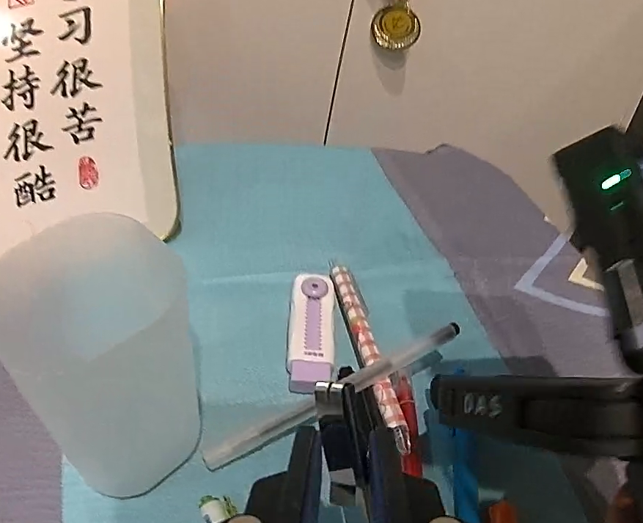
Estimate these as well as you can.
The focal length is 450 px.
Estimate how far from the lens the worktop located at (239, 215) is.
Depth: 32.7 centimetres.

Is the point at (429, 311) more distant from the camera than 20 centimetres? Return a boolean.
True

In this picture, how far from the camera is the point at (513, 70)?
Depth: 58.1 centimetres.

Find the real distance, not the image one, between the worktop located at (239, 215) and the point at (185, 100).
Close to 30.9 centimetres.

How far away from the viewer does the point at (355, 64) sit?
Estimated at 55.7 centimetres.

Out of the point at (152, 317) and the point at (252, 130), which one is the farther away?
The farther one is the point at (252, 130).

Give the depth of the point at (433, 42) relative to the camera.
It's roughly 54.7 centimetres from the lens.

